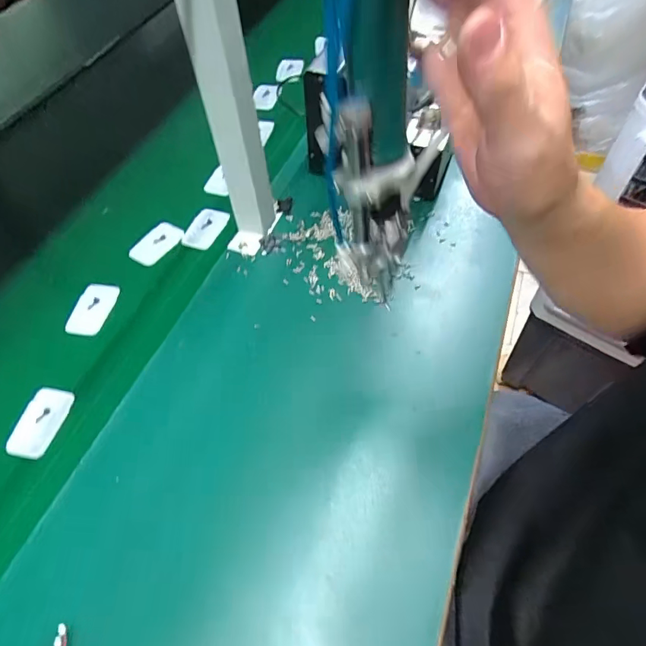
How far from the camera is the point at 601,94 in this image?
152.0 cm

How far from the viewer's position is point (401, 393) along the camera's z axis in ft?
1.721

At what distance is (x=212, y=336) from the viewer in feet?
1.645

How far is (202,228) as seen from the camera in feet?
2.019

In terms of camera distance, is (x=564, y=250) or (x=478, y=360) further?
(x=478, y=360)

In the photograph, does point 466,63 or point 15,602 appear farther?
point 15,602

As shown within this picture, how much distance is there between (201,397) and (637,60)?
174.4 cm

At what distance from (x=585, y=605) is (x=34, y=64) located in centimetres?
107.7

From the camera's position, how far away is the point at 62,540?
1.296 feet

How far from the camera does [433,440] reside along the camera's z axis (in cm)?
52.3

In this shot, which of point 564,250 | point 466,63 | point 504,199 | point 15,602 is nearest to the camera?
point 466,63

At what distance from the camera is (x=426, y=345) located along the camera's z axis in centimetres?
52.1

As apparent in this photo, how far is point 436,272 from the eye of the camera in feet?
1.817

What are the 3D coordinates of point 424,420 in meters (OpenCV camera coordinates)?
(0.115, 0.110, 0.524)

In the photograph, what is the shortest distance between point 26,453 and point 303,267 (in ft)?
1.145

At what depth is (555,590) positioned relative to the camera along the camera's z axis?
1.026ft

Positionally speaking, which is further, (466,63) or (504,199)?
(504,199)

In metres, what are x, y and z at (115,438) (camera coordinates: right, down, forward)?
(-0.201, 0.112, 0.448)

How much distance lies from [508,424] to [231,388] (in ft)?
1.066

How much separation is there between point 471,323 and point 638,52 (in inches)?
58.89

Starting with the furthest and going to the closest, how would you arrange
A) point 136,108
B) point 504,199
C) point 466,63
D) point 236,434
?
point 136,108 → point 236,434 → point 504,199 → point 466,63

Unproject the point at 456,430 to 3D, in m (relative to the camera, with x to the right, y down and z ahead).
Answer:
(0.151, 0.122, 0.522)

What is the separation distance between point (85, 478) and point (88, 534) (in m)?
0.048
